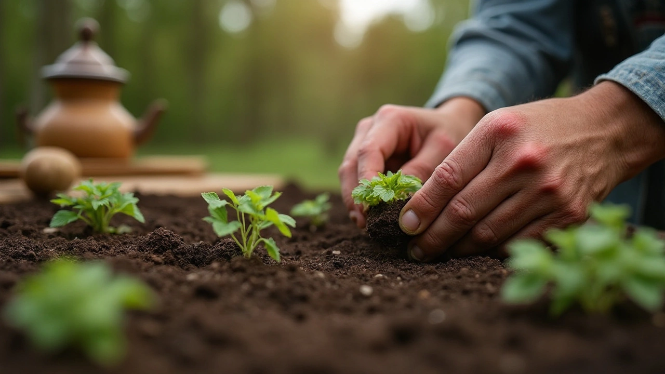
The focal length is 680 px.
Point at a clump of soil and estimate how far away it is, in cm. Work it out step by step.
Position in the image: (387, 225)
Edge pixels: (381, 202), (394, 248)
Span in pixels = √((394 - 381)² + (248 - 202)²) = 48 px
Real span ≈ 4.0 cm
Distance = focal length · real span / span in pixels = 680 · 4.0 / 48 = 56.7 cm
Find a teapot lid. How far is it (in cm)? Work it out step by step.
Position in the image: (85, 58)
Edge pixels: (42, 68), (128, 72)
Span in pixels = √((128 - 42)² + (72 - 68)²) = 86 px
Real span ≈ 12.4 cm
Distance = focal length · real span / span in pixels = 680 · 12.4 / 86 = 98.0 cm
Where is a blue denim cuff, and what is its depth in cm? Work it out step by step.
Position in the image: (471, 92)
Edge pixels: (434, 94), (503, 97)
Span in pixels = √((503 - 434)² + (97 - 94)²) = 69 px
Real span ≈ 7.3 cm
Distance = focal length · real span / span in pixels = 680 · 7.3 / 69 = 71.9 cm
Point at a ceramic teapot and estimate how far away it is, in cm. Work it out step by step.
Position in the image: (88, 104)
Edge pixels: (64, 52), (112, 157)
Span in pixels = √((112 - 64)² + (157 - 52)²) = 115 px
Real span ≈ 16.6 cm
Distance = focal length · real span / span in pixels = 680 · 16.6 / 115 = 98.2 cm
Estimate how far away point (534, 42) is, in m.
0.789
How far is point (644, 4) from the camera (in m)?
0.772
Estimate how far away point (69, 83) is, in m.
0.960
